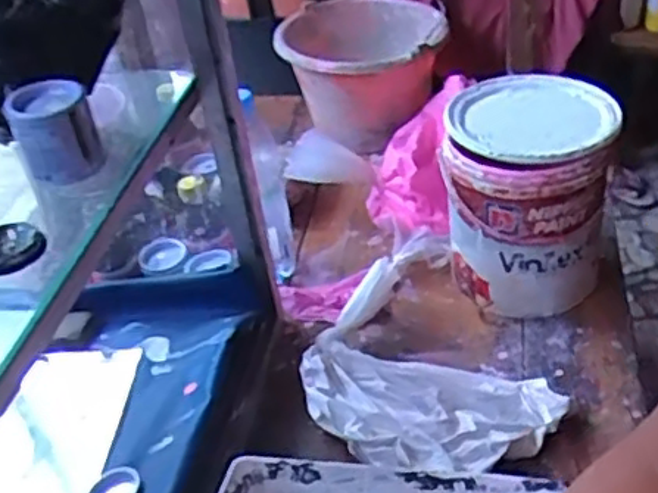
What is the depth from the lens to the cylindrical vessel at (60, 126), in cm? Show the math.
Edges: (39, 81), (68, 183)
True size across the line of sight ≈ 7.8 cm
Apparent size = √((68 − 39)² + (183 − 81)²) = 106 px
Focal length ≈ 830 px
Depth = focal length × true size ÷ apparent size = 830 × 7.8 ÷ 106 = 61.1 cm
